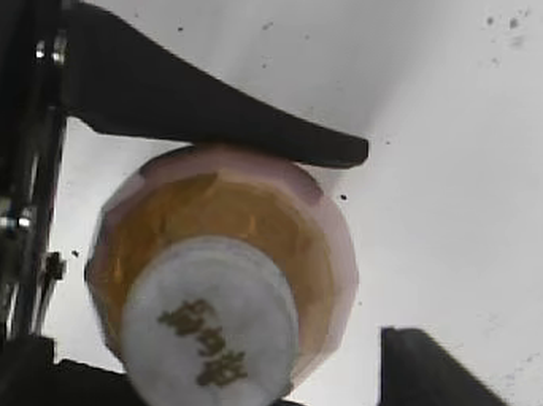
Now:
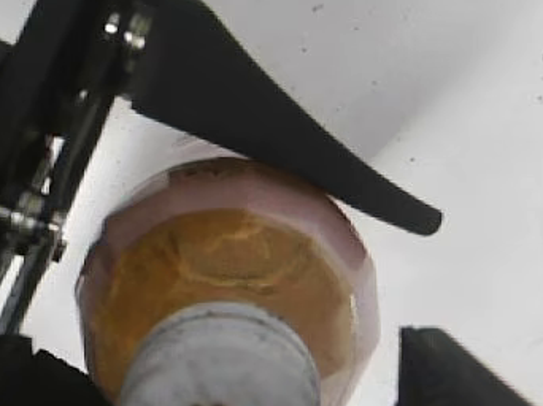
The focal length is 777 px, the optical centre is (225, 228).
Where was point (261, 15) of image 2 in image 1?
[218, 43]
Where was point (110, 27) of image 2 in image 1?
[39, 53]
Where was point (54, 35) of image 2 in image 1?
out of view
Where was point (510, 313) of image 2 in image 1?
[516, 265]
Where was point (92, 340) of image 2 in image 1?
moved
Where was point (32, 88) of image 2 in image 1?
out of view
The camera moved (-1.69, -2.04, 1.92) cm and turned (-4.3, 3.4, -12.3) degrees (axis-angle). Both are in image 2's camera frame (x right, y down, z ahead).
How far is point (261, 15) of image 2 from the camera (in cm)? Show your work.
Match in image 1: (218, 43)
Lens distortion: small
Corrected for the turn = (218, 43) rotated by (4.3, -3.4, 12.3) degrees = (218, -22)
Shift in x = 218 - 261 = -43 px
Pixels from centre = 218 - 225 = -7 px
Depth = (focal length * move right - pixels from centre * move ahead) / shift = (777 * (-1.69) - (-7) * 1.92) / (-43) = (-1313.13 - (-13.44)) / (-43) = -1299.69 / (-43) = 30.2 cm
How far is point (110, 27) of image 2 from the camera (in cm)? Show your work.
Match in image 1: (39, 53)
Lens distortion: small
Corrected for the turn = (39, 53) rotated by (4.3, -3.4, 12.3) degrees = (35, -54)
Shift in y = -54 - 27 = -81 px
Pixels from centre = -54 - 228 = -282 px
Depth = (focal length * move down - pixels from centre * move ahead) / shift = (777 * (-2.04) - (-282) * 1.92) / (-81) = (-1585.08 - (-541.44)) / (-81) = -1043.64 / (-81) = 12.9 cm
